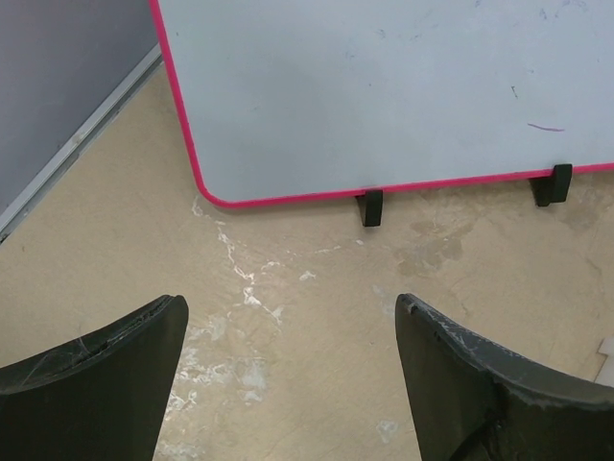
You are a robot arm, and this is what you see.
Quick one: depth of the spot at <349, 132>?
297 millimetres

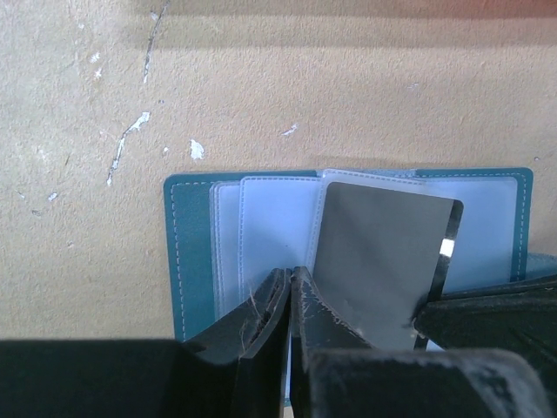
Quick one: depth of the spot at <162, 353>?
33 millimetres

